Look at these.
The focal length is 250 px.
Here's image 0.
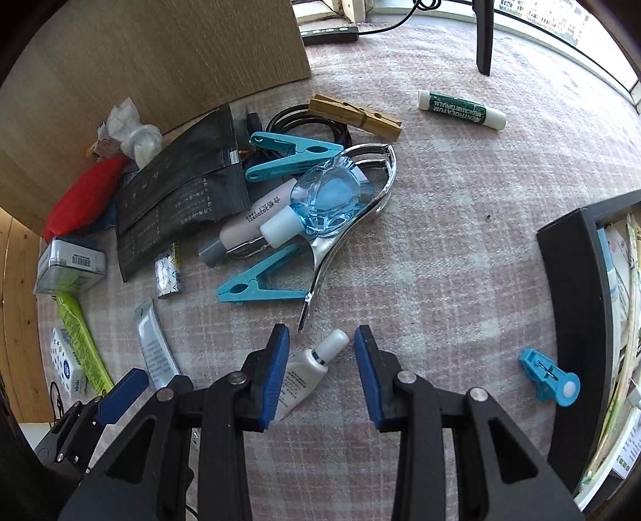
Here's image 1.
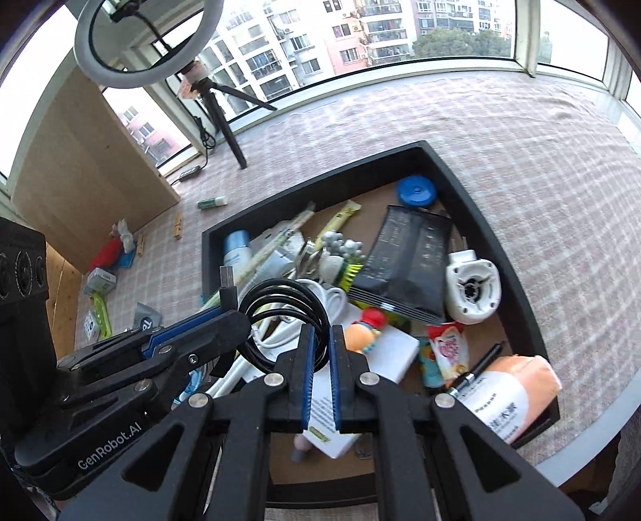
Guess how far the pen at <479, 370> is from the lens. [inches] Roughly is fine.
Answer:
7 inches.
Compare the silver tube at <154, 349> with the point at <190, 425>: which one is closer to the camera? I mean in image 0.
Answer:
The point at <190, 425>.
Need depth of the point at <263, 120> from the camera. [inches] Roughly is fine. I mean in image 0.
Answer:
6 inches.
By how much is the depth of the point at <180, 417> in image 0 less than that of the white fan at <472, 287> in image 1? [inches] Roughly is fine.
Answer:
5 inches.
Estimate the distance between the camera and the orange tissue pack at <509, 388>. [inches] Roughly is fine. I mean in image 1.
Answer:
5 inches.
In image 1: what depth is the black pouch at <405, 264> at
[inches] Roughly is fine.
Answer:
8 inches.
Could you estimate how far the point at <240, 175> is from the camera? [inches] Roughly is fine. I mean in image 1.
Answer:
16 inches.
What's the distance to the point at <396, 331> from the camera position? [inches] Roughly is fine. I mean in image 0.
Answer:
5 inches.
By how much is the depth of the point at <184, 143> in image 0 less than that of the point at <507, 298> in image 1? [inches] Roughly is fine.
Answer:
2 inches.
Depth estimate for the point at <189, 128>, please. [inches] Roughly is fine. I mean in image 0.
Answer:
5 inches.
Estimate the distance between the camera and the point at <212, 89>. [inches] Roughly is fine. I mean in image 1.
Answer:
12 inches.
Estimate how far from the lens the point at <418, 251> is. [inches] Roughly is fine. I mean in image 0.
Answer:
5 inches.
